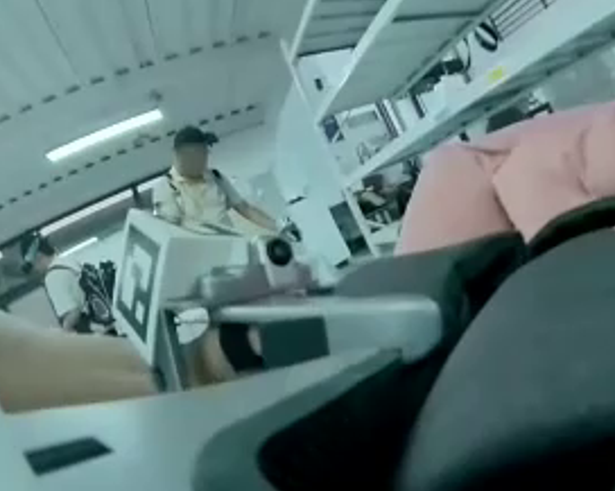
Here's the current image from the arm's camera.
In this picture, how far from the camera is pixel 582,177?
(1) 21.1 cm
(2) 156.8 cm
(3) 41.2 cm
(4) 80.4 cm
1
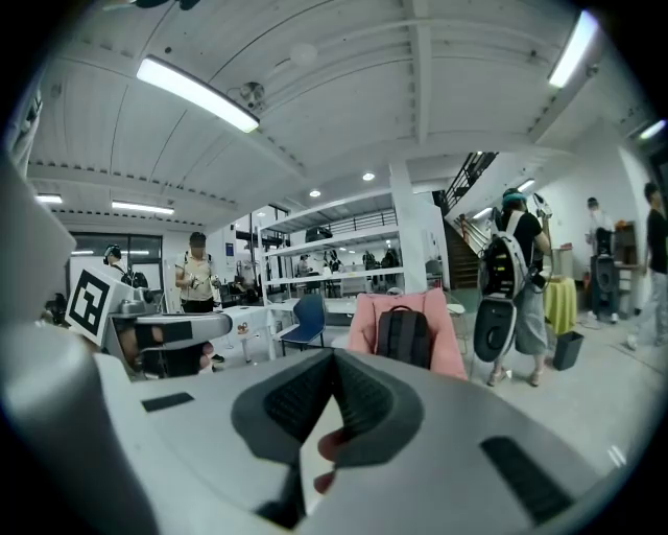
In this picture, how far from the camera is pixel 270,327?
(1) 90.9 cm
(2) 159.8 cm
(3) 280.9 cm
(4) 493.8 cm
2
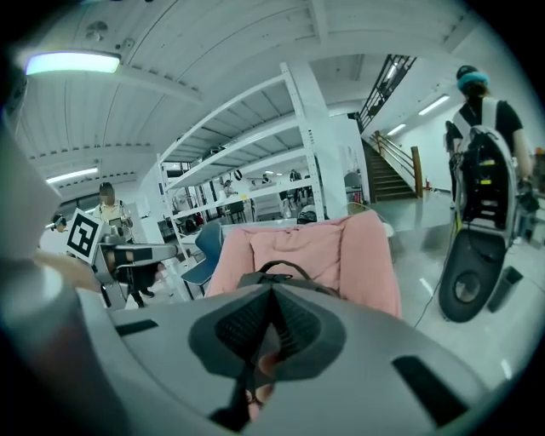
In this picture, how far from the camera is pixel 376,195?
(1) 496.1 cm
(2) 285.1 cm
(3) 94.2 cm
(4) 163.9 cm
2
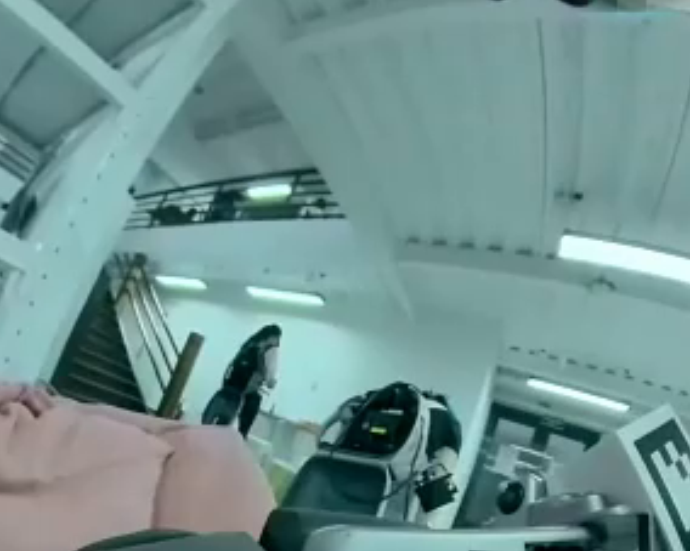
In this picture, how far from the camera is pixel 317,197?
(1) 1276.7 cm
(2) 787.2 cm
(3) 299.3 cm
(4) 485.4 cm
4
